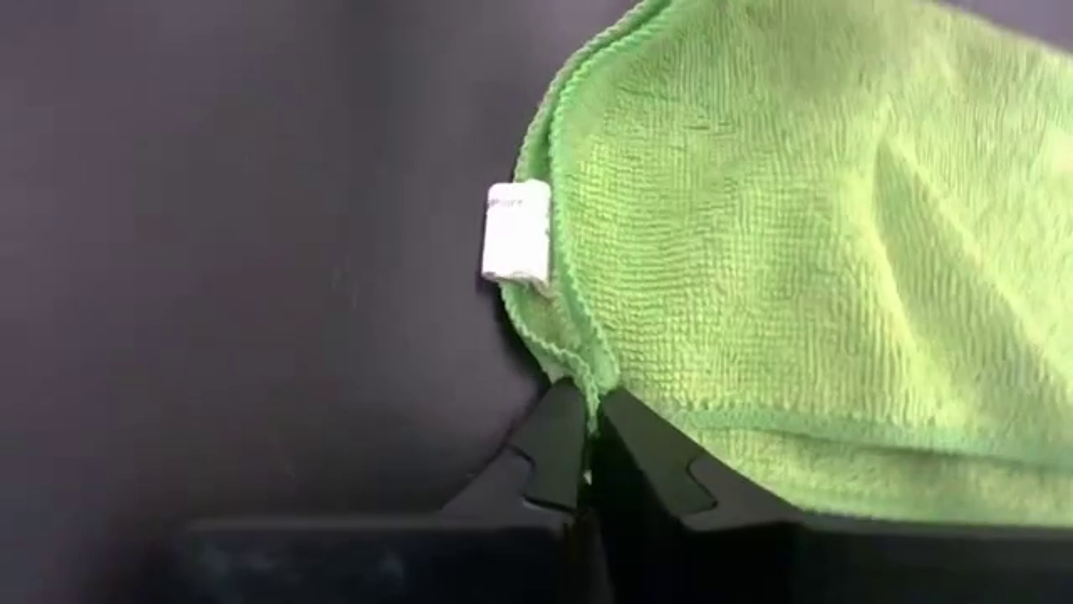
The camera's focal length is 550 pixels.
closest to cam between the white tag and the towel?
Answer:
The white tag.
